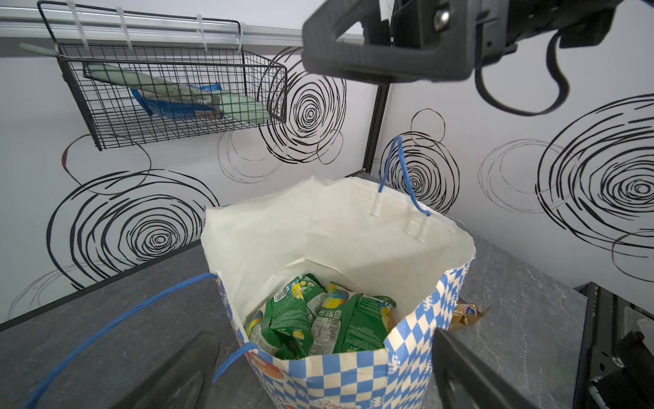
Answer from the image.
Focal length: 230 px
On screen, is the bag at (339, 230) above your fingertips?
Yes
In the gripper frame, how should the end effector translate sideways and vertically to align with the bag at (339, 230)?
Right 31 millimetres / down 132 millimetres
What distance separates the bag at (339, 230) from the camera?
414 millimetres
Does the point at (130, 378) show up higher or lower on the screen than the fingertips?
Lower
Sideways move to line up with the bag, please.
Right 31 millimetres
